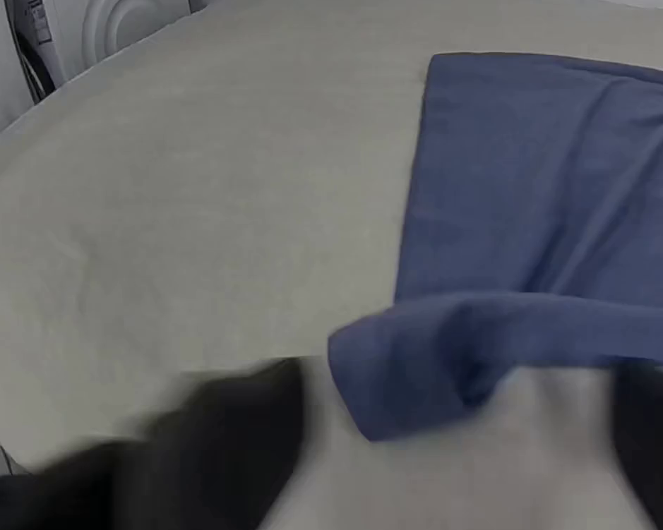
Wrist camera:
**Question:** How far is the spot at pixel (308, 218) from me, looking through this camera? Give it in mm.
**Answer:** 277 mm

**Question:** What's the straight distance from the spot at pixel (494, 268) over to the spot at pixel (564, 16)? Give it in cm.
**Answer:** 67.9 cm

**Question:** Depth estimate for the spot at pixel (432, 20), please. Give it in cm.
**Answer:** 57.2 cm

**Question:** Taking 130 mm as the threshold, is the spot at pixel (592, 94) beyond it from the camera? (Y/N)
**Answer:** Y

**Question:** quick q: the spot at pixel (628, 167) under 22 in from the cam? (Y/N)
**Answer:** Y

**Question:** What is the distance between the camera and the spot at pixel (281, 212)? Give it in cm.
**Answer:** 28.7 cm

